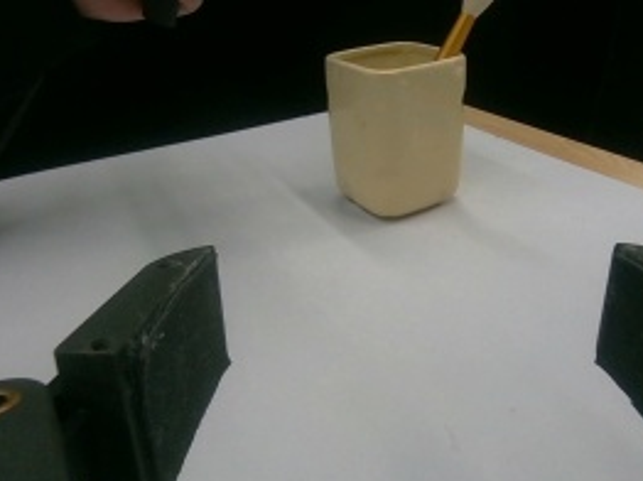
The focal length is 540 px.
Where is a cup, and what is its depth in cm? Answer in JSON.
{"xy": [398, 121], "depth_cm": 36.3}
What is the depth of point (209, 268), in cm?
9.6
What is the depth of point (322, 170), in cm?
50.5
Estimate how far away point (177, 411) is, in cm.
8.2
